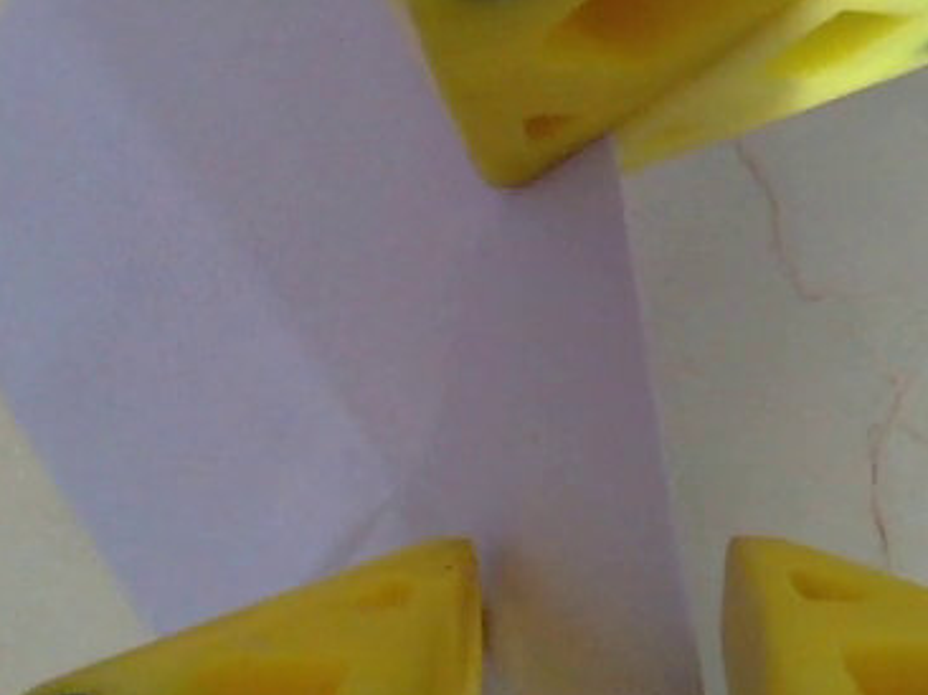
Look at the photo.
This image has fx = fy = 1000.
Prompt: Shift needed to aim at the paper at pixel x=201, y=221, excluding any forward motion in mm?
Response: left by 59; up by 7

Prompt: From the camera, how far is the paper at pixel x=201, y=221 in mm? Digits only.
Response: 149

